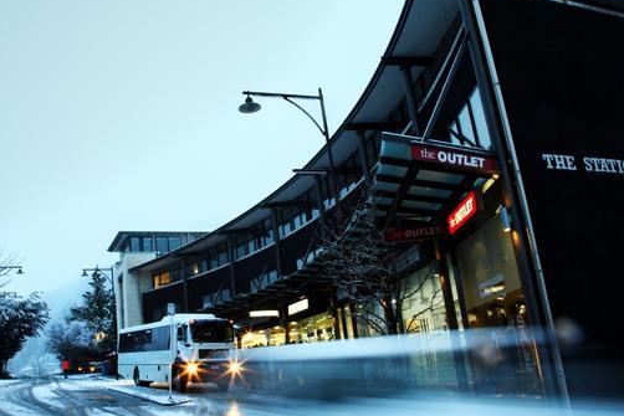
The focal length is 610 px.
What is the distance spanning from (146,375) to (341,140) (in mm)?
14328

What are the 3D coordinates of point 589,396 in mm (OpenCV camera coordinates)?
(4798, 3268, 10646)

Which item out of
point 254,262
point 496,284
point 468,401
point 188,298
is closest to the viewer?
point 468,401

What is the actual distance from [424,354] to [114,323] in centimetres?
6653

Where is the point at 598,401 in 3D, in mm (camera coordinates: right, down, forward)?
(5004, 3391, 10769)

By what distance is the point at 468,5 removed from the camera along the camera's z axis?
1250cm

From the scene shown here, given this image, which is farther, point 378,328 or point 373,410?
point 378,328

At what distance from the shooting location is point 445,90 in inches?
552

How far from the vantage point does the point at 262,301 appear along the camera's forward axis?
30.5 m

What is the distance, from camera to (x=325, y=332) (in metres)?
30.8

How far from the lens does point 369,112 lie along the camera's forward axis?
73.7 feet

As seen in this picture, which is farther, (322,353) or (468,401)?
(322,353)

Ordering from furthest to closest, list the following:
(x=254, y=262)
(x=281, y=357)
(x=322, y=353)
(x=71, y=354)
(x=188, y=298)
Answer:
(x=71, y=354) > (x=188, y=298) > (x=254, y=262) > (x=281, y=357) > (x=322, y=353)

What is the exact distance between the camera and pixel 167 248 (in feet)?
196

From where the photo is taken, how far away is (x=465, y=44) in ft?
45.6

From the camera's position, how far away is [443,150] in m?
11.8

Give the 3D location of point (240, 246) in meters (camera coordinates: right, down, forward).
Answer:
(-4.76, 2.57, 40.26)

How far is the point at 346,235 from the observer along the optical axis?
1829 cm

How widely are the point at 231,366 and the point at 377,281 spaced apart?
25.2 feet

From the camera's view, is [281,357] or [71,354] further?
[71,354]

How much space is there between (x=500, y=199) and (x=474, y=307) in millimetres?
3937

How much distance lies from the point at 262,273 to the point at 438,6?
2215 cm

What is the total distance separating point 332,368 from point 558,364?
3.99m
